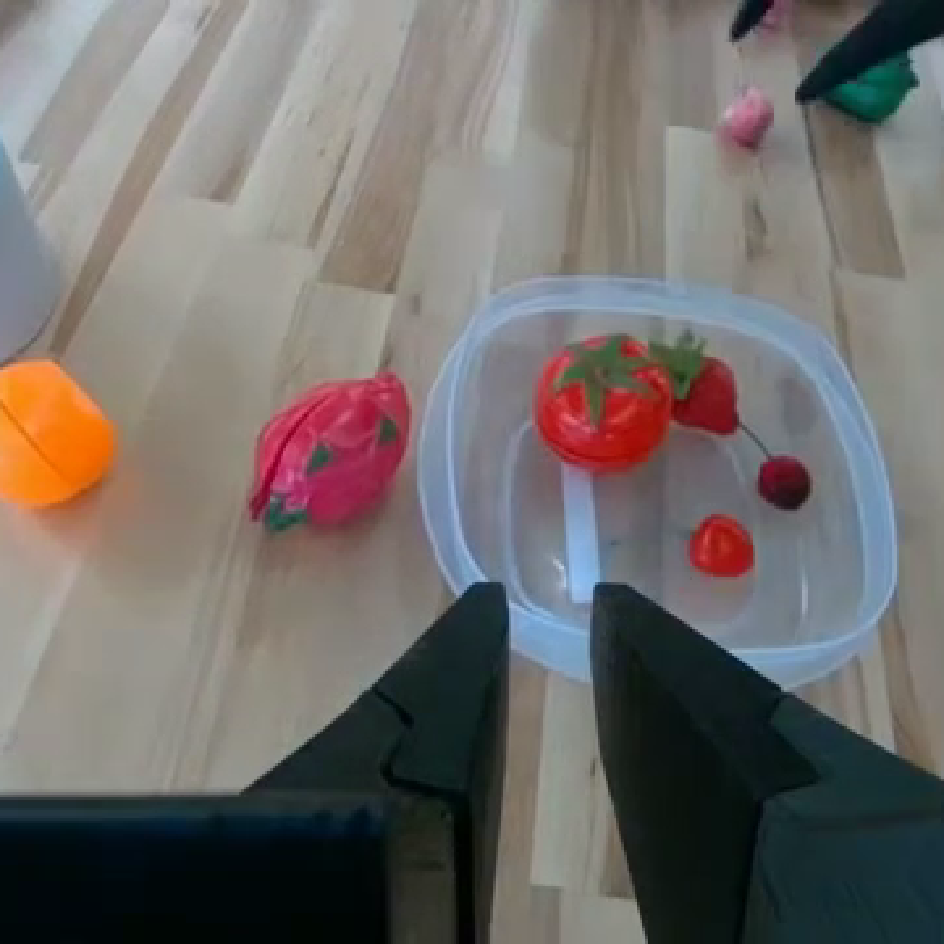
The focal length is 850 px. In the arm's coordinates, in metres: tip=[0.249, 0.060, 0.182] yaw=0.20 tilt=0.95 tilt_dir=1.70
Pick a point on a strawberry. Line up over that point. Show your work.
Strawberry: pixel (706, 394)
Where the gripper would land: (459, 887)
Error right in the image ≈ 0.097 m
Error up in the image ≈ 0.185 m
Image right, in the arm's axes = (cos(yaw), sin(yaw)) = (cos(0.20), sin(0.20)) = (0.980, 0.199)
Image up, in the arm's axes = (-sin(yaw), cos(yaw)) = (-0.199, 0.980)
Move = error right * image right + error up * image up = 0.097 * (0.980, 0.199) + 0.185 * (-0.199, 0.980) = (0.058, 0.201) m
Target = tip + move = (0.249, 0.060) + (0.058, 0.201) = (0.307, 0.261) m
Distance to move = sqrt(0.058^2 + 0.201^2) = 0.209 m
Lined up already (within 0.02 m)? 0.209 >= 0.02, so no
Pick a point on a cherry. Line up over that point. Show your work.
Cherry: pixel (785, 483)
Where the gripper would land: (459, 887)
Error right in the image ≈ 0.131 m
Error up in the image ≈ 0.155 m
Image right, in the arm's axes = (cos(yaw), sin(yaw)) = (cos(0.20), sin(0.20)) = (0.980, 0.199)
Image up, in the arm's axes = (-sin(yaw), cos(yaw)) = (-0.199, 0.980)
Move = error right * image right + error up * image up = 0.131 * (0.980, 0.199) + 0.155 * (-0.199, 0.980) = (0.098, 0.178) m
Target = tip + move = (0.249, 0.060) + (0.098, 0.178) = (0.347, 0.238) m
Distance to move = sqrt(0.098^2 + 0.178^2) = 0.203 m
Lined up already (within 0.02 m)? 0.203 >= 0.02, so no
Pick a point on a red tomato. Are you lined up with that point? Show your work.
Red tomato: pixel (599, 402)
Where the gripper would land: (459, 887)
Error right in the image ≈ 0.048 m
Error up in the image ≈ 0.169 m
Image right, in the arm's axes = (cos(yaw), sin(yaw)) = (cos(0.20), sin(0.20)) = (0.980, 0.199)
Image up, in the arm's axes = (-sin(yaw), cos(yaw)) = (-0.199, 0.980)
Move = error right * image right + error up * image up = 0.048 * (0.980, 0.199) + 0.169 * (-0.199, 0.980) = (0.013, 0.175) m
Target = tip + move = (0.249, 0.060) + (0.013, 0.175) = (0.262, 0.235) m
Distance to move = sqrt(0.013^2 + 0.175^2) = 0.175 m
Lined up (within 0.02 m)? 0.175 >= 0.02, so no
